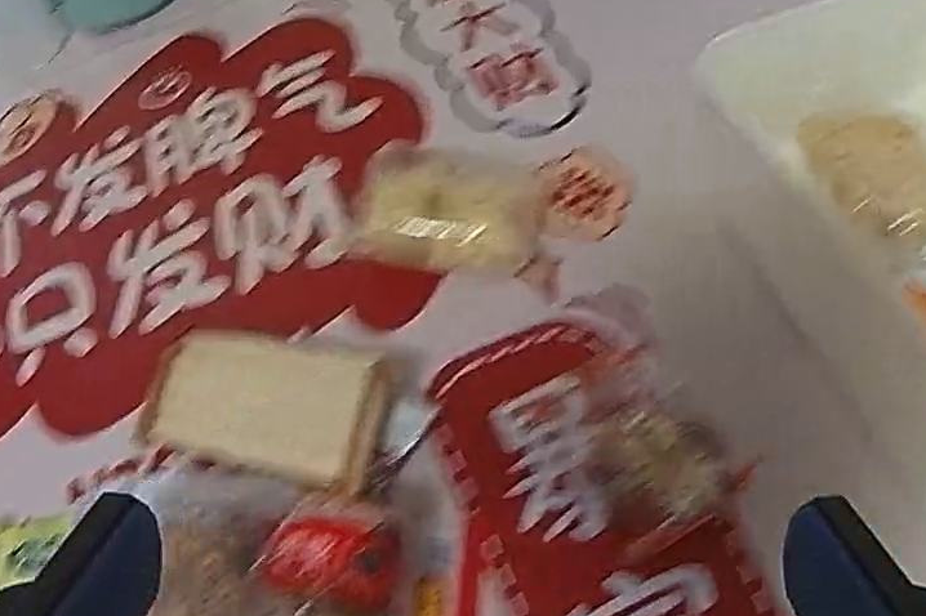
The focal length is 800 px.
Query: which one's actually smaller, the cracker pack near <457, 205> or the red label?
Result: The red label.
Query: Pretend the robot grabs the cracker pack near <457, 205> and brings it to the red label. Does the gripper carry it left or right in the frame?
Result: Left.
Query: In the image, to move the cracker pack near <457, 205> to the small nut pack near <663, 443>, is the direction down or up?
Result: Down.
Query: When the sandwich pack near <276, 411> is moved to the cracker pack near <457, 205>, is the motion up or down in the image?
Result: Up.
